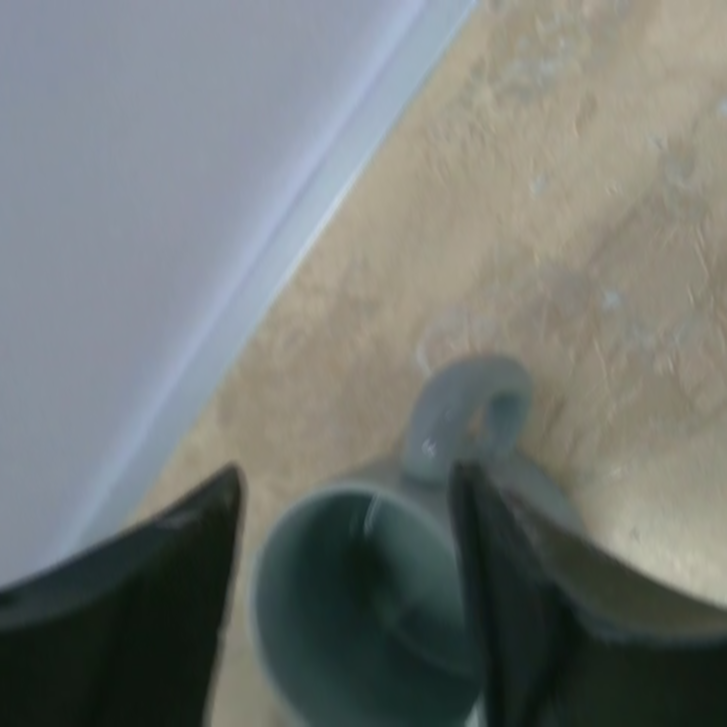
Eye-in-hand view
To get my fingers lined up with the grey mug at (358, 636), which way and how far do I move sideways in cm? 0.8 cm to the left
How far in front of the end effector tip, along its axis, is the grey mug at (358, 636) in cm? 1.7 cm
